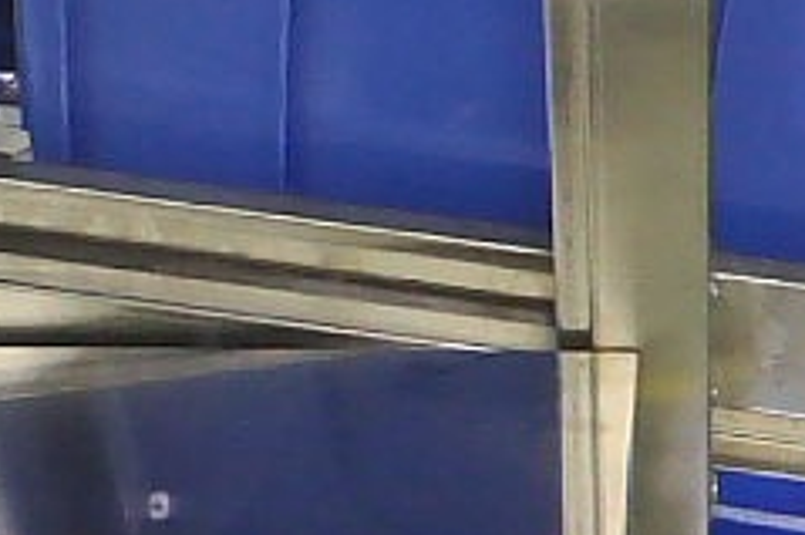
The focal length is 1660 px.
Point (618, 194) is 7.6 cm above the work surface.
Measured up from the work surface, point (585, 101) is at 11.6 cm.
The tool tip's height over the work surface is 25.0 cm.
